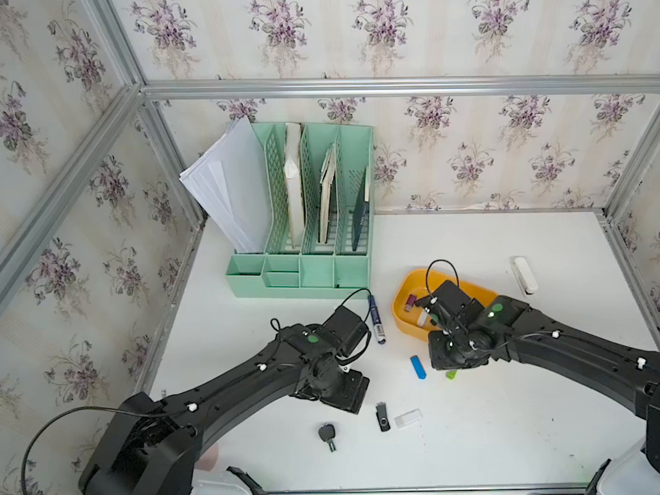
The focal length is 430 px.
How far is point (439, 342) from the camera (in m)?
0.756
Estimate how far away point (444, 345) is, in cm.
75.6
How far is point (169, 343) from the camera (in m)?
0.979
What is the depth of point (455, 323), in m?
0.666
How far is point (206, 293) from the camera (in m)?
1.049
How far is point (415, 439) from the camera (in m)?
0.846
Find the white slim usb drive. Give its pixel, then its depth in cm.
(443, 408), 88.2 cm
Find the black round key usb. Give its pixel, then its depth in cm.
(326, 433), 81.5 cm
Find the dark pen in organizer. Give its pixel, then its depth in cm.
(354, 240), 112.2 cm
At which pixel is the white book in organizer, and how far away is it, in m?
(296, 232), 1.075 m
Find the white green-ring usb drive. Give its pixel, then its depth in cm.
(390, 387), 90.7 cm
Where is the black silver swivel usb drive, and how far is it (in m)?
(381, 409), 0.873 m
